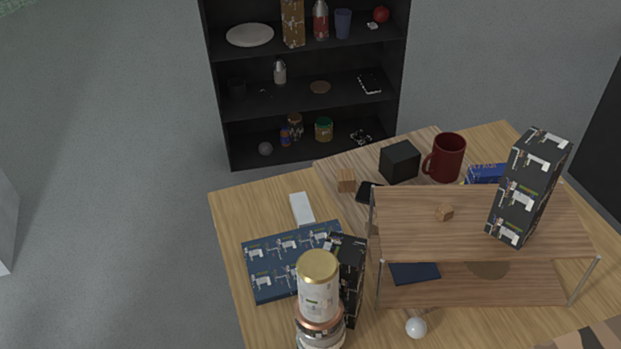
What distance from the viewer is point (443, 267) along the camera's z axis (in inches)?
41.30

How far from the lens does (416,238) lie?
90.9 centimetres

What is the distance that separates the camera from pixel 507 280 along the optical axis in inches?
40.16

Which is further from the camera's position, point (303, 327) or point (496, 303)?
point (496, 303)

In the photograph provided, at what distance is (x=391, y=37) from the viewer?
2.040 metres

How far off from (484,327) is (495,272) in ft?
0.427

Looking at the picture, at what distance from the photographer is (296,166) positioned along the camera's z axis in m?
2.387

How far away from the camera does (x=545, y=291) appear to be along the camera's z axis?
3.280ft

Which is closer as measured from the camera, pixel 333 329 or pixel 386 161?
pixel 333 329

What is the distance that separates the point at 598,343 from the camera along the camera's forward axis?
321mm

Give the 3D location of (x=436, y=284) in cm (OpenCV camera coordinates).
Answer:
(26.0, 22.7, 101.8)

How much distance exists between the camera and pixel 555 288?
100.3 cm

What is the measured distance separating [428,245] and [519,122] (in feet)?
6.365

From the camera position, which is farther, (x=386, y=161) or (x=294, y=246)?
(x=386, y=161)

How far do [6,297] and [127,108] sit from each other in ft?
3.946

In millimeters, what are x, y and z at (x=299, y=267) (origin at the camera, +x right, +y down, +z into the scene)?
(-17, 142, 753)

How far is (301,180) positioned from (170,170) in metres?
1.308
